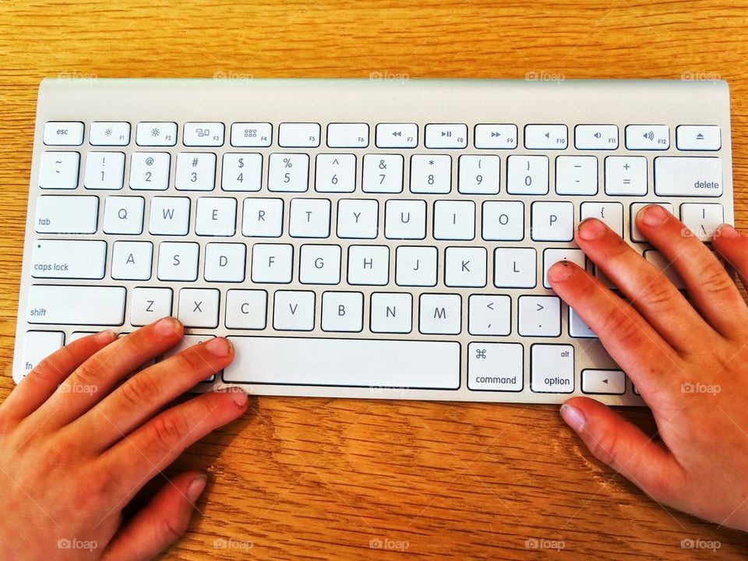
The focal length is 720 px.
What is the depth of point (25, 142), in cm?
31.1
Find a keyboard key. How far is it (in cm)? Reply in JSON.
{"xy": [345, 362], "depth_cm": 28.1}
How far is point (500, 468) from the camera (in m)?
0.28
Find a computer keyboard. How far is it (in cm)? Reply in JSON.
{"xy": [357, 221], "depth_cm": 28.8}
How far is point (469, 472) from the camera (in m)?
0.28
